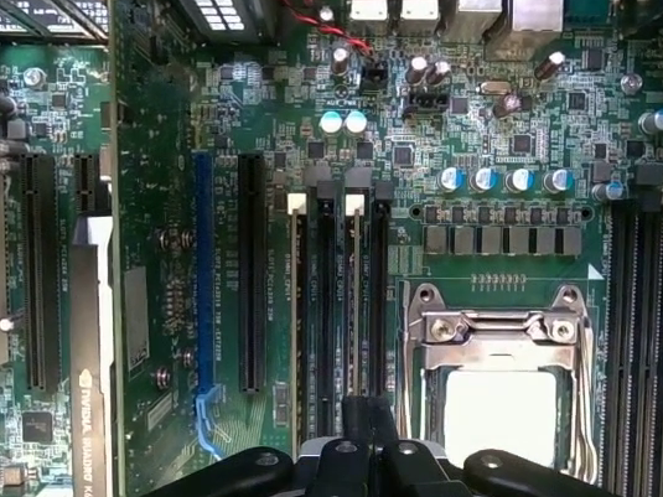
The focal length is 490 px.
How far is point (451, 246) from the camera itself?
0.186 metres

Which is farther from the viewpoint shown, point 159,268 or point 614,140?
point 614,140

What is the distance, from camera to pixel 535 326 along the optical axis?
0.615 feet

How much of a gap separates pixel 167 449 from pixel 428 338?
0.325ft

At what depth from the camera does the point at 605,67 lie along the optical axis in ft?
0.618

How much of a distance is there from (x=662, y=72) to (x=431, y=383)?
0.150m

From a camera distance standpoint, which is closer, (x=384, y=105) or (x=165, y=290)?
(x=165, y=290)

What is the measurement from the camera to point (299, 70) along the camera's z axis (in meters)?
0.188

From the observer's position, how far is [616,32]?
0.188m

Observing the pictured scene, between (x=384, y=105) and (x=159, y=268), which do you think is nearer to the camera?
(x=159, y=268)

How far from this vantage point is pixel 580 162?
0.620 ft

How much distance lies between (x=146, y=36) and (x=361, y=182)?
84 millimetres

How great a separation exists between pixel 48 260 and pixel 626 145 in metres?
0.227

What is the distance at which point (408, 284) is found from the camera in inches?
7.39

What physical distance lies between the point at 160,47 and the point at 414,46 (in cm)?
9.4

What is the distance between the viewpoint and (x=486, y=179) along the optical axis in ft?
0.592

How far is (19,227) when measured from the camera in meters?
0.188

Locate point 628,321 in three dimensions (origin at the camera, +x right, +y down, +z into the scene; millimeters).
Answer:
(117, 29, 190)

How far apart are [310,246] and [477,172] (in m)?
0.067

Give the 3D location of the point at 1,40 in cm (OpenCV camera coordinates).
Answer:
(-12.5, -7.9, 18.4)

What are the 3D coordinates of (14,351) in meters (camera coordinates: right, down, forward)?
(-0.125, 0.041, 0.189)
